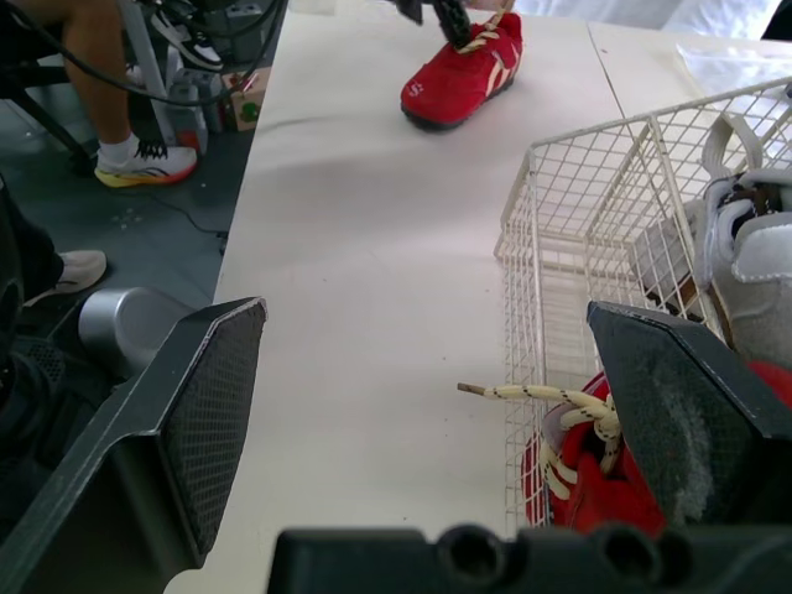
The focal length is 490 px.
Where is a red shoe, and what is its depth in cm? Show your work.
Pixel: (460, 79)
Opposite edges: (446, 44), (488, 99)
Size in the image = √((488 − 446)² + (99 − 44)²) = 69 px
True size ≈ 6.8 cm
Distance = focal length × true size ÷ size in the image = 490 × 6.8 ÷ 69 = 48.3 cm
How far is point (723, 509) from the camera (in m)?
0.064
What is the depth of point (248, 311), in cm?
9.1
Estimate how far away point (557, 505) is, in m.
0.181
